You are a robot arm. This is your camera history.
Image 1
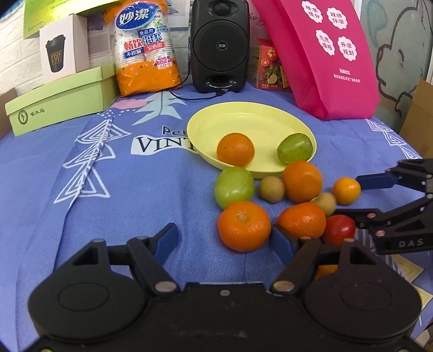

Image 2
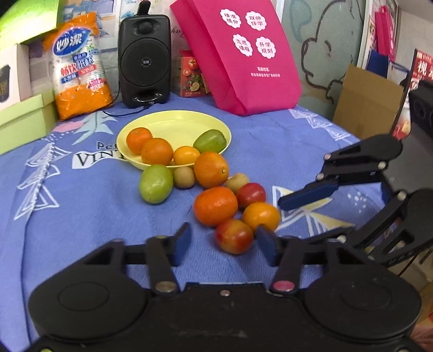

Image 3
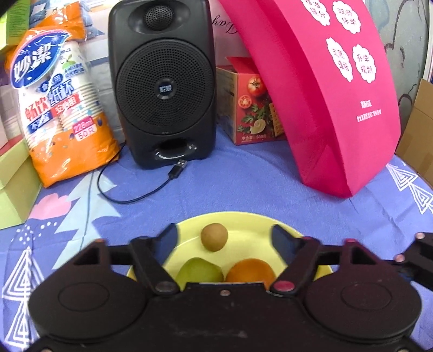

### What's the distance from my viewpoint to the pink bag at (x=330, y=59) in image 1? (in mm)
The estimated depth of the pink bag at (x=330, y=59) in image 1 from the camera is 350 millimetres.

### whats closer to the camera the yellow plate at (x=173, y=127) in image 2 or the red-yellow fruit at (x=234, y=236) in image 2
Between the yellow plate at (x=173, y=127) in image 2 and the red-yellow fruit at (x=234, y=236) in image 2, the one that comes first in depth is the red-yellow fruit.

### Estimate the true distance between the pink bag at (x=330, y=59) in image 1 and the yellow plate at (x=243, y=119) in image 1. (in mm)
Straight-line distance, the pink bag at (x=330, y=59) in image 1 to the yellow plate at (x=243, y=119) in image 1: 267 millimetres.

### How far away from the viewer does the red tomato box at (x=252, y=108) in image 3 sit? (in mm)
Seen from the camera, the red tomato box at (x=252, y=108) in image 3 lies at a depth of 275 millimetres.

